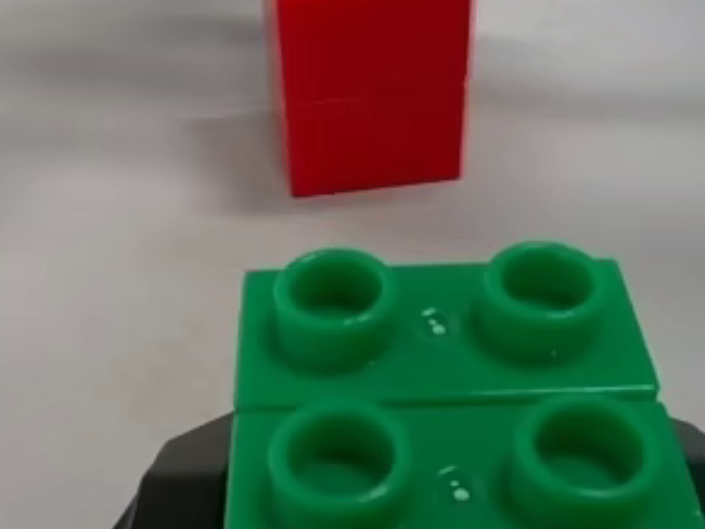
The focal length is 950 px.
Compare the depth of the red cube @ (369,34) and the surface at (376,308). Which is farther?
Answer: the red cube @ (369,34)
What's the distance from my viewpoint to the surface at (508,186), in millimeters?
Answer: 168 mm
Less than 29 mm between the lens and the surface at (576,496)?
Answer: nope
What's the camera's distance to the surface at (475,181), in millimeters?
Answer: 169 mm
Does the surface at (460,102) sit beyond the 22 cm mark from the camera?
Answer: nope
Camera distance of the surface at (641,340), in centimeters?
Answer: 7.8 cm
